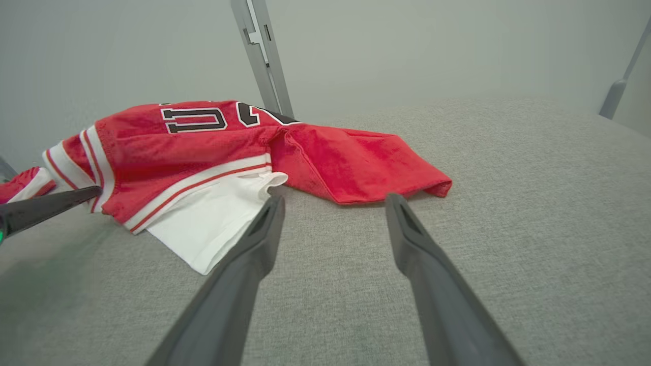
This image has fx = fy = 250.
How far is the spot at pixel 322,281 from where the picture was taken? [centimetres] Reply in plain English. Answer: The spot at pixel 322,281 sits 18.3 cm from the camera.
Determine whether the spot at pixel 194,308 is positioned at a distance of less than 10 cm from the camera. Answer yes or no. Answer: yes
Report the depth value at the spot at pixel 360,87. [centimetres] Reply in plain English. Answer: The camera is separated from the spot at pixel 360,87 by 68.5 cm.
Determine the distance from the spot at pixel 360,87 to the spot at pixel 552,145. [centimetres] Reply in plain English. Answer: The segment joining the spot at pixel 360,87 and the spot at pixel 552,145 has a length of 49.4 cm.
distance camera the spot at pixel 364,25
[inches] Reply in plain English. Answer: From the viewpoint of this photo, the spot at pixel 364,25 is 23.5 in away.
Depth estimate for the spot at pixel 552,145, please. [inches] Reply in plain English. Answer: In this image, the depth of the spot at pixel 552,145 is roughly 10.6 in.
